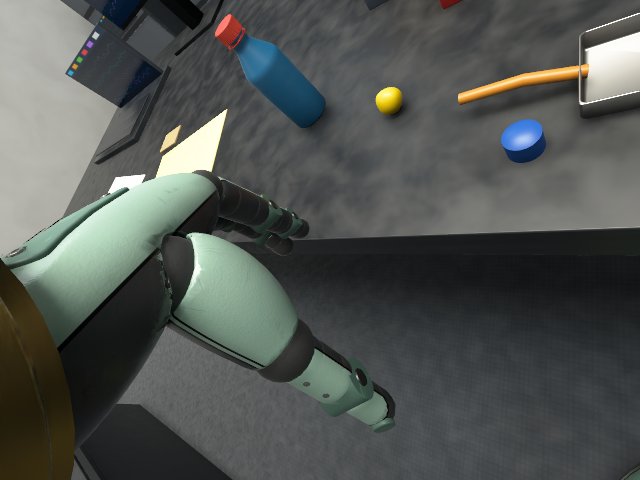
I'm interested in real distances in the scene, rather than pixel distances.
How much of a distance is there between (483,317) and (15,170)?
3.276m

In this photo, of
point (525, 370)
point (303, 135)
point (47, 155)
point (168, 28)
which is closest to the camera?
point (303, 135)

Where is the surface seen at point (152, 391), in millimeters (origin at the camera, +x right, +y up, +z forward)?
(-943, -853, 1861)

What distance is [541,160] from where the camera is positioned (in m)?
0.257

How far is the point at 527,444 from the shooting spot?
0.766 m

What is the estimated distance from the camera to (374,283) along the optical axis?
3.920 ft

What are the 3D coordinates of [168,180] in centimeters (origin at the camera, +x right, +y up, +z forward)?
(-4.3, 1.7, 9.5)

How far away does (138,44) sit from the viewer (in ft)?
8.278

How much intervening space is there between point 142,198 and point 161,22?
2.870m

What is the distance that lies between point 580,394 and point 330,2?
3.175 feet

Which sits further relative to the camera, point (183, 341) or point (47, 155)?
point (47, 155)

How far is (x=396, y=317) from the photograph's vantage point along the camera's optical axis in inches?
42.96

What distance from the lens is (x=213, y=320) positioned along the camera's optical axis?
7.5 centimetres

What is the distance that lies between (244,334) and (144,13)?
2.925 m

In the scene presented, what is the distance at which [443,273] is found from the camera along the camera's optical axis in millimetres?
1046

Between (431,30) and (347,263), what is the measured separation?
978 millimetres

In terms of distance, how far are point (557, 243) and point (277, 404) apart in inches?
49.04

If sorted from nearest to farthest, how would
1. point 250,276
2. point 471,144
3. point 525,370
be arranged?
point 250,276 → point 471,144 → point 525,370

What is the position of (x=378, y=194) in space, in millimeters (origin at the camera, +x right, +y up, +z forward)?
(62, 48, 351)

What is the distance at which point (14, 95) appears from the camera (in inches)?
99.03

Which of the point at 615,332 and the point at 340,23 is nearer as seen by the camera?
the point at 340,23

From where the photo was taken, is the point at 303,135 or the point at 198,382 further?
the point at 198,382

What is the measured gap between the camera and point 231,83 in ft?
2.494
